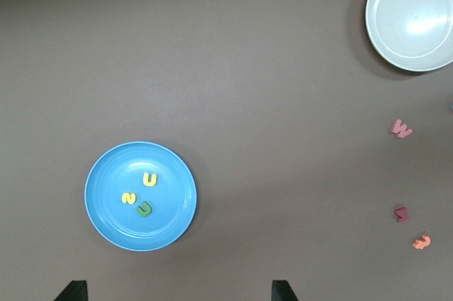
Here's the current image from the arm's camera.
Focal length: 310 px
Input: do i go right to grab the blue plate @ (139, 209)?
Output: no
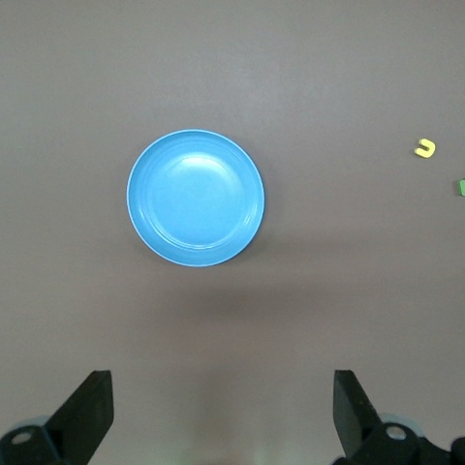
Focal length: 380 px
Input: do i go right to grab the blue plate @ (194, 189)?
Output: no
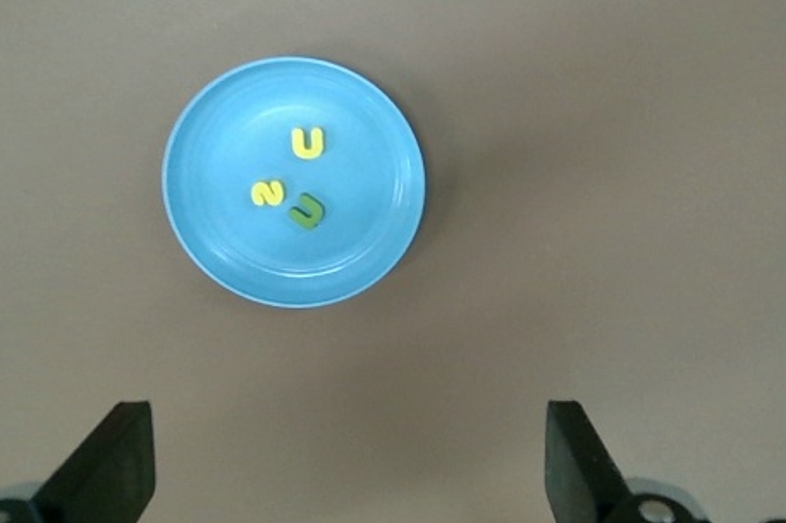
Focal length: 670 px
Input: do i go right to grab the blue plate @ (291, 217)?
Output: no
